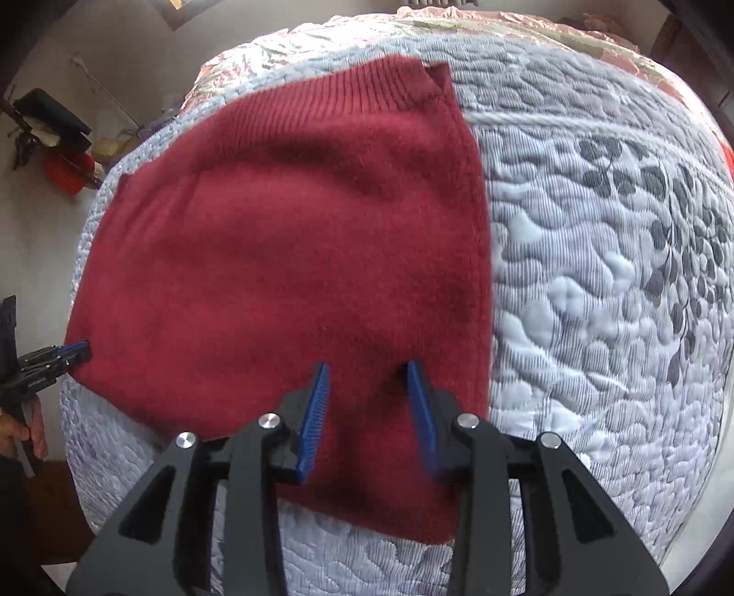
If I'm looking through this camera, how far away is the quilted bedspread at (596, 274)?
11.5 centimeters
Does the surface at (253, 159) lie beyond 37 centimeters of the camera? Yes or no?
No
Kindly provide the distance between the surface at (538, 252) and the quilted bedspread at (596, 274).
3.7 centimeters
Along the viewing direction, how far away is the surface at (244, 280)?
17.1 centimeters
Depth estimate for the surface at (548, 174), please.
13.2 centimeters
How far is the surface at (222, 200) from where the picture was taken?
18.4 centimeters
